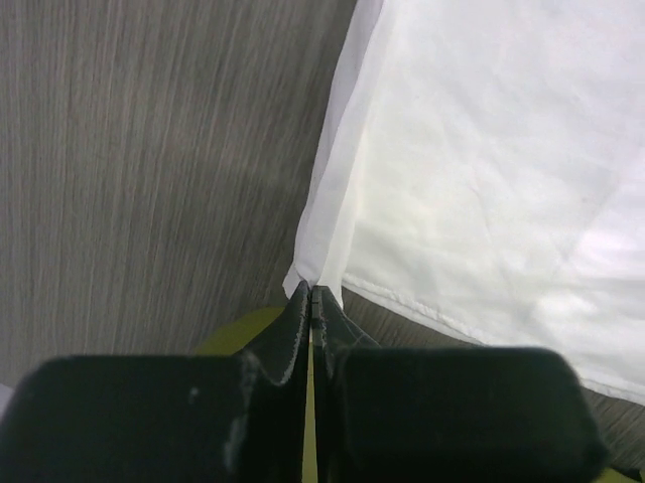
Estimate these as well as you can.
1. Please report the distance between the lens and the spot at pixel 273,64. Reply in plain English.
The depth is 0.209 meters.
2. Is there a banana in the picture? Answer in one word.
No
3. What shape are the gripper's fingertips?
Narrow and tapered
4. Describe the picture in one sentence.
A black gripper holds the folded corner of a white cloth over a grey wood-grain surface, with something yellow-green underneath the gripper.
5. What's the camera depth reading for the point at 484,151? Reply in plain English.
I'd say 0.200 meters.
